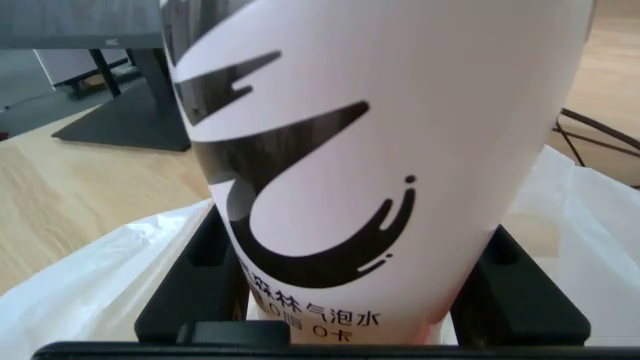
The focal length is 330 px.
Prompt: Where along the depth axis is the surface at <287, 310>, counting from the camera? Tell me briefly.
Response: Roughly 7.6 cm from the viewpoint.

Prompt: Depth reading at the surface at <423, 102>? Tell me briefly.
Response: About 4.6 cm from the camera.

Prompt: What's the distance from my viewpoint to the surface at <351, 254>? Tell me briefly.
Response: Looks like 6.1 cm.

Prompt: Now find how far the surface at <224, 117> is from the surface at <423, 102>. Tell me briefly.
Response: 3.1 cm or so.

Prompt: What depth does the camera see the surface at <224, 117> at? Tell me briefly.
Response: Around 5.3 cm.

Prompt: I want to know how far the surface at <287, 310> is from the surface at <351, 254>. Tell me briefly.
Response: 2.6 cm

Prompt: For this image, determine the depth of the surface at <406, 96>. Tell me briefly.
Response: The depth is 4.5 cm.

